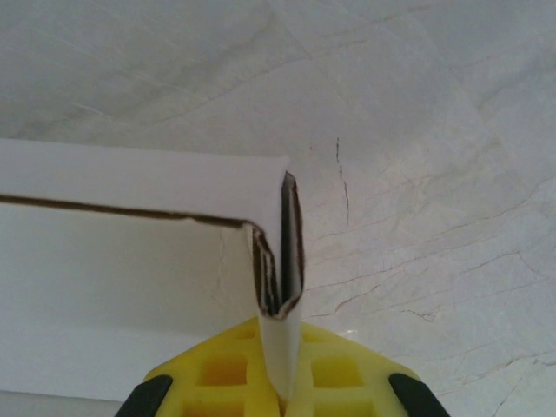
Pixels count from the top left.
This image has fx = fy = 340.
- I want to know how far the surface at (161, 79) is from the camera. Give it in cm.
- Approximately 16.0 centimeters
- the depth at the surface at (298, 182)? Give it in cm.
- Approximately 17.4 centimeters
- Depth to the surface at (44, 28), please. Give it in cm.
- Approximately 15.1 centimeters
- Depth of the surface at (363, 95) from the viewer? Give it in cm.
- Approximately 17.5 centimeters
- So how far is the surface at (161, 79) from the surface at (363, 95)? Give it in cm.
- Approximately 10.0 centimeters
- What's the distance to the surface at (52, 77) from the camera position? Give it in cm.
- Approximately 15.3 centimeters
